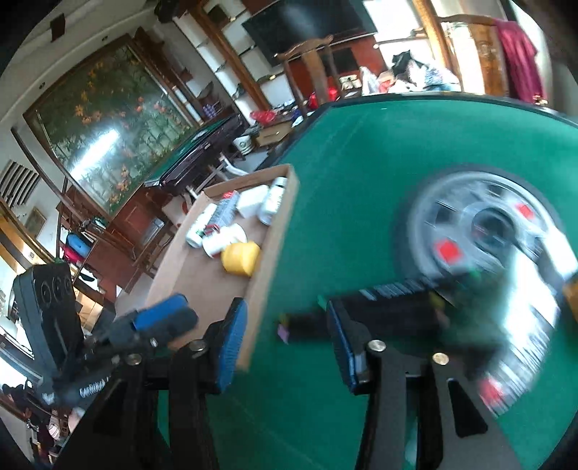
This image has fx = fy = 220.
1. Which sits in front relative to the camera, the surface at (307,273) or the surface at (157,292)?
the surface at (307,273)
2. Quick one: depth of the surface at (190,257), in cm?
approx. 36.5 cm
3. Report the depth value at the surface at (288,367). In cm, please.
approx. 18.6 cm
